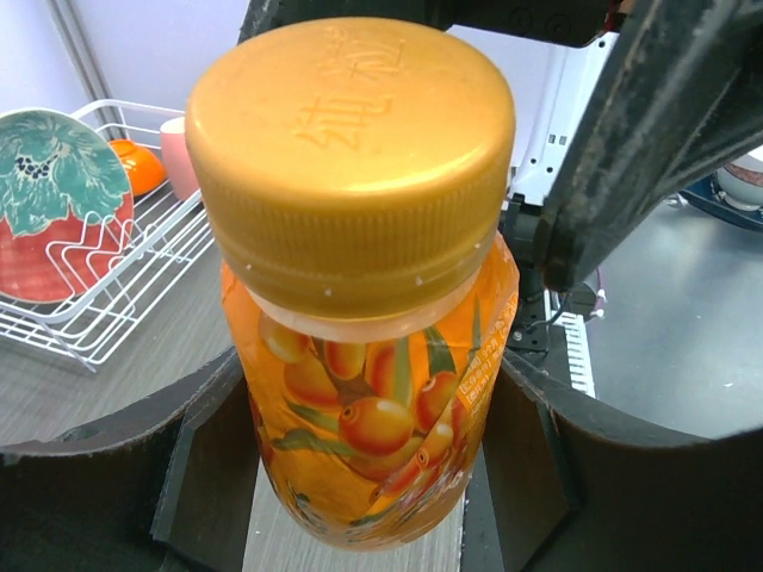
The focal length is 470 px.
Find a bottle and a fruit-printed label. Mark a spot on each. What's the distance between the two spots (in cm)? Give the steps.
Bottle: at (351, 140), depth ~ 5.4 cm
Fruit-printed label: at (370, 428), depth ~ 8.4 cm
Offset across the image ~ 4.2 cm
Depth offset = 8.4 - 5.4 = 3.0 cm
Distance = sqrt(offset across the image**2 + depth offset**2) = sqrt(4.2**2 + 3.0**2) = 5.2 cm
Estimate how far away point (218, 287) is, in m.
0.603
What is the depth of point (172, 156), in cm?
65.7
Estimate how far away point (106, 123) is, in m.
0.881
